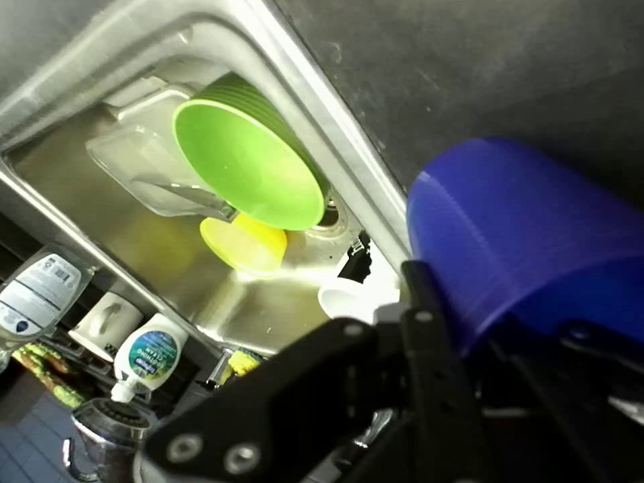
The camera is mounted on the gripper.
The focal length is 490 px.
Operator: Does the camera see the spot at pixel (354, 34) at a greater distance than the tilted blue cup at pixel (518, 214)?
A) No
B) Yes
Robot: B
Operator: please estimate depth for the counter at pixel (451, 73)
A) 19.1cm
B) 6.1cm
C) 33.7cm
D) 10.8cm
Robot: A
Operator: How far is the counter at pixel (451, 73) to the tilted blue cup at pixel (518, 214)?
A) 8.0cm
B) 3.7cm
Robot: A
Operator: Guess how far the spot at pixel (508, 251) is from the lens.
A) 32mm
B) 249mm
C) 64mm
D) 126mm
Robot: D
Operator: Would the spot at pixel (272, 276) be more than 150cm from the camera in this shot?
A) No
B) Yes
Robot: A
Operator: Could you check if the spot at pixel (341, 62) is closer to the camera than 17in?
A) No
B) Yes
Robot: B
